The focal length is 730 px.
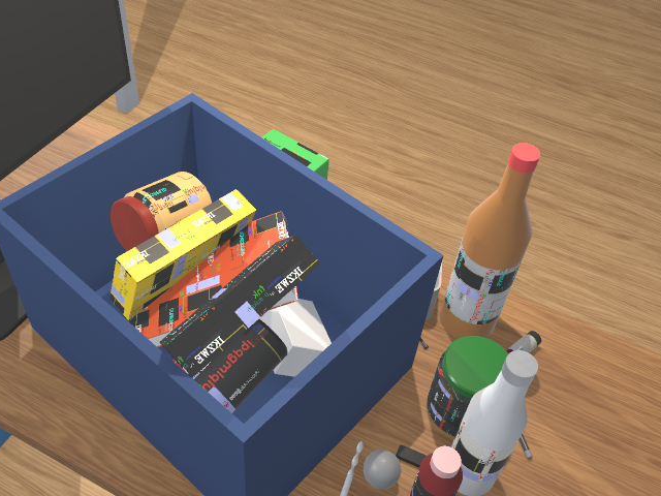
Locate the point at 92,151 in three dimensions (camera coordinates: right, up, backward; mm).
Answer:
(-282, 114, -858)

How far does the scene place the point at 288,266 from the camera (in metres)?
0.697

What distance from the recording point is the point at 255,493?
0.728 metres

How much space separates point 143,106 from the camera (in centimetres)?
270.7

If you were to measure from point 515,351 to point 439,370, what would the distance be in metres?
0.168

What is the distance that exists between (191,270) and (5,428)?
299 millimetres

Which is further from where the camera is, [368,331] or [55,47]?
[55,47]

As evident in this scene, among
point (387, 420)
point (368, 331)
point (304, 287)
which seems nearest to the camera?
point (368, 331)

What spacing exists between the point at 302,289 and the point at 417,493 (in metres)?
0.325

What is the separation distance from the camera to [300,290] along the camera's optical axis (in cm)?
101.4

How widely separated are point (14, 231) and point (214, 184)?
309 mm

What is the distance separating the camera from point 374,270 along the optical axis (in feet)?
2.841

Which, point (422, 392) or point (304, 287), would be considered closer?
point (422, 392)

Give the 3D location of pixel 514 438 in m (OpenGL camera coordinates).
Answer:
(0.186, -0.193, -0.742)

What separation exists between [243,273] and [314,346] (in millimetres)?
173

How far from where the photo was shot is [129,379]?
30.04 inches

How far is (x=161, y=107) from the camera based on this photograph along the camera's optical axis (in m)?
2.711

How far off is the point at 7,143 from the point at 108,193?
5.64 inches

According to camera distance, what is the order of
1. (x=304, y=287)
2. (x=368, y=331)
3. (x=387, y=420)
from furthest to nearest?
(x=304, y=287) > (x=387, y=420) > (x=368, y=331)

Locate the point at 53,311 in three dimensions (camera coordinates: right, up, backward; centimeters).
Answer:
(-31.6, -7.2, -82.5)

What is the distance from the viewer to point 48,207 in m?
0.838

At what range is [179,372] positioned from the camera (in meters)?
0.667

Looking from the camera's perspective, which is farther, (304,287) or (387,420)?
(304,287)
